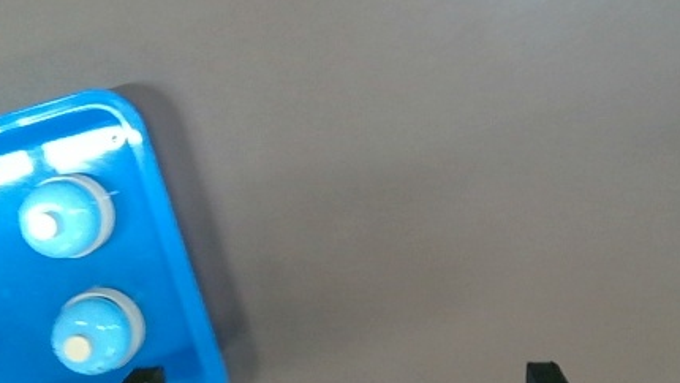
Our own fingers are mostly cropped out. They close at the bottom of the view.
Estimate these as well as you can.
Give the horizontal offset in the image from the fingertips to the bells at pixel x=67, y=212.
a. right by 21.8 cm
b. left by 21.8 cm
b. left by 21.8 cm
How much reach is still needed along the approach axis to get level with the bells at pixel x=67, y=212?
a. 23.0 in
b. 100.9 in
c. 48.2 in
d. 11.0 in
d. 11.0 in
